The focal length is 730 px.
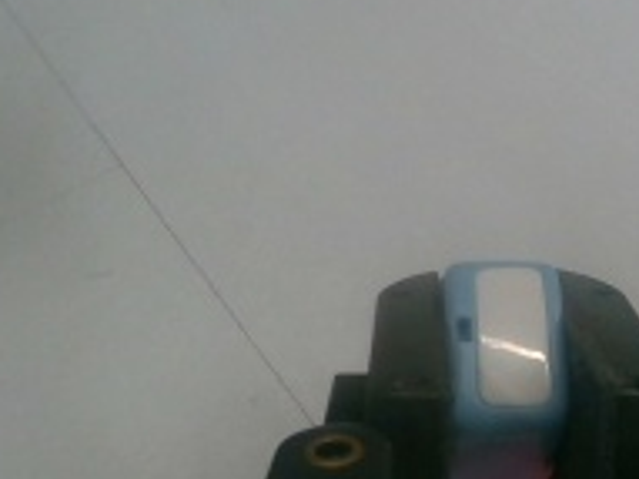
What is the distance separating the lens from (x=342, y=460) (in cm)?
6.9

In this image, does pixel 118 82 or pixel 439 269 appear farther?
pixel 118 82

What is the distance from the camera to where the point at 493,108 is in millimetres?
227

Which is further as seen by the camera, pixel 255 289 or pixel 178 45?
pixel 178 45

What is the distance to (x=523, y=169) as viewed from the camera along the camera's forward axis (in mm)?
210

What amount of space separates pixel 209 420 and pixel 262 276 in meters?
0.042

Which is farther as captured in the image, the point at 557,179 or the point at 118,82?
the point at 118,82

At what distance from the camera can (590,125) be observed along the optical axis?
0.217m

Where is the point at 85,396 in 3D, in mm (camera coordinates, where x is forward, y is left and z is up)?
(183, 56, -38)

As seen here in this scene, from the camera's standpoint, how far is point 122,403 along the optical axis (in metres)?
0.180

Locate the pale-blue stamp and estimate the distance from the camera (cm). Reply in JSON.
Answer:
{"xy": [503, 353], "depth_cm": 8.7}

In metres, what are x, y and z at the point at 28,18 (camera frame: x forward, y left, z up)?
(0.286, 0.103, 0.079)

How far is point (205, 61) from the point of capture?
0.259 m

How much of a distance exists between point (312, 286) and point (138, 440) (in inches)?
2.23

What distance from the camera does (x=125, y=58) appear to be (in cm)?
26.5

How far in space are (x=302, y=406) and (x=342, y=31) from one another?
0.143 m

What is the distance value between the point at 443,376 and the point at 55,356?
0.458 ft

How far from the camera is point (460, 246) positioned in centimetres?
19.5
